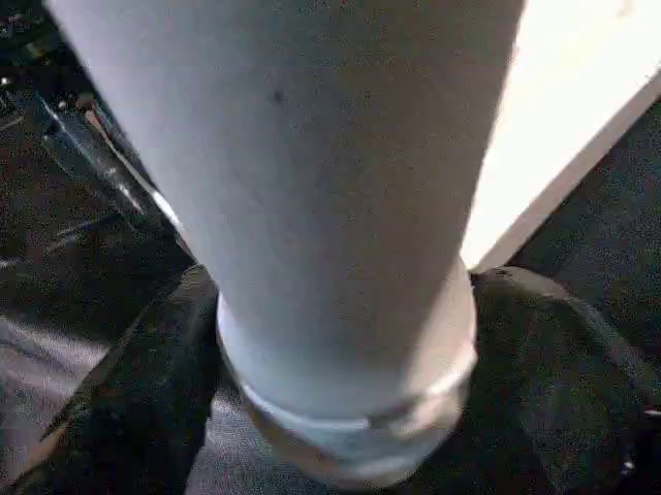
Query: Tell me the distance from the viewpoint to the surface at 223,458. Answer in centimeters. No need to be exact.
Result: 14 cm, roughly.
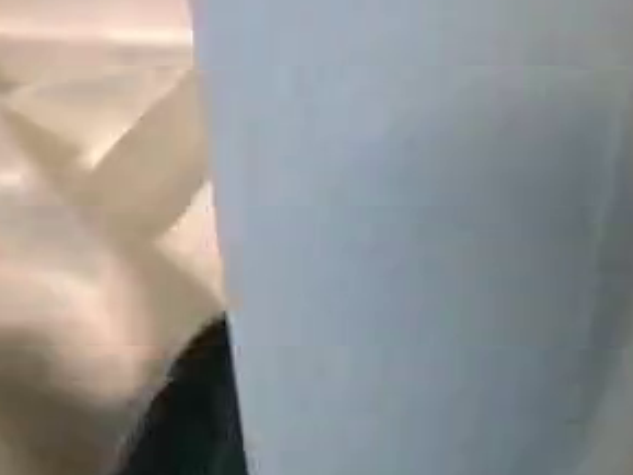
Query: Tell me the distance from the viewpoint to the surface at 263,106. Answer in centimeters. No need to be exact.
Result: 5 cm, roughly.
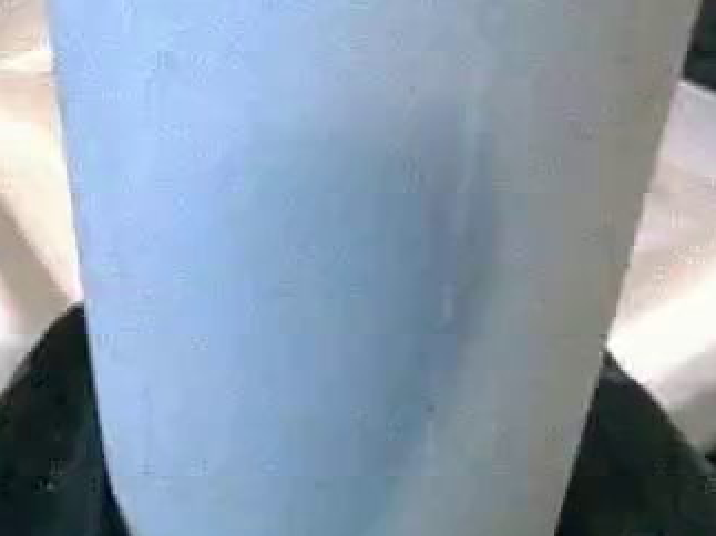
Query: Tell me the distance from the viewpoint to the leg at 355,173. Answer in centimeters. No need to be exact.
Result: 5 cm, roughly.
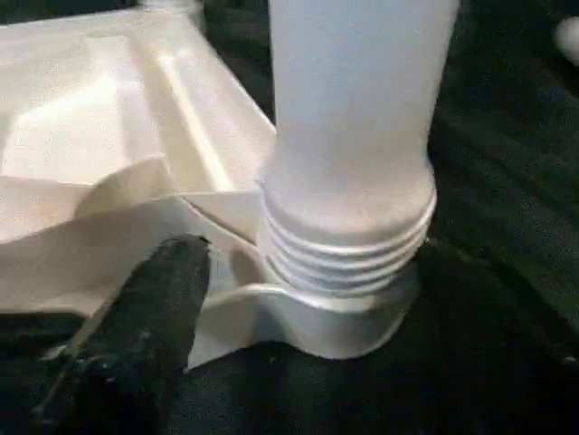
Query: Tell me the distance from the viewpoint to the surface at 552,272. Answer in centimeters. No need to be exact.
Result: 18 cm, roughly.
